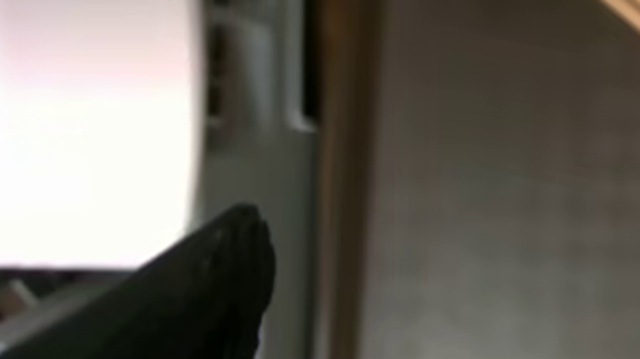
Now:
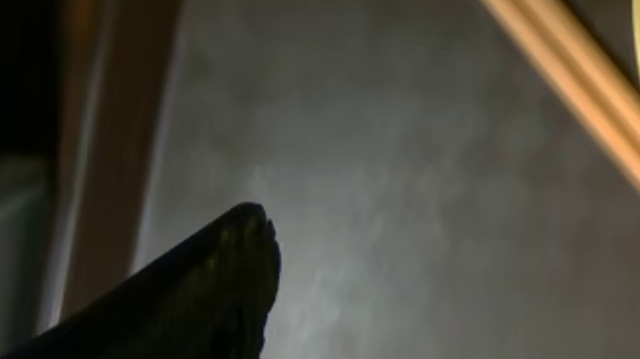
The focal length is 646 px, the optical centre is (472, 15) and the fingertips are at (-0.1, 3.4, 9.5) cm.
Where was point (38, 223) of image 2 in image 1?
[317, 157]
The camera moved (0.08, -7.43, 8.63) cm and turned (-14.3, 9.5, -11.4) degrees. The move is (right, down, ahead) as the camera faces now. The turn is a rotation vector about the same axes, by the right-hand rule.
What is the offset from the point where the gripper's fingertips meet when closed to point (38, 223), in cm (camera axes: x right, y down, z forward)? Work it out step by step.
Same point in image 1: (317, 157)
Lens distortion: small
With the camera's turn undone = (317, 157) rotated by (14.3, -9.5, 11.4) degrees = (192, -48)
Shift in y = -48 - 223 = -271 px
Pixels from centre = -48 - 15 = -63 px
Depth = (focal length · move down - pixels from centre · move ahead) / shift = (646 · (-7.43) - (-63) · 8.63) / (-271) = (-4799.78 - (-543.69)) / (-271) = -4256.09 / (-271) = 15.7 cm
Right of the camera ≈ -10.7 cm
Down from the camera ≈ 5.1 cm
Offset = (right, down, depth) - fingertips = (-10.7, 5.1, 15.7) - (-0.1, 3.4, 9.5) = (-10.6, 1.7, 6.2) cm
Between the fingers? no
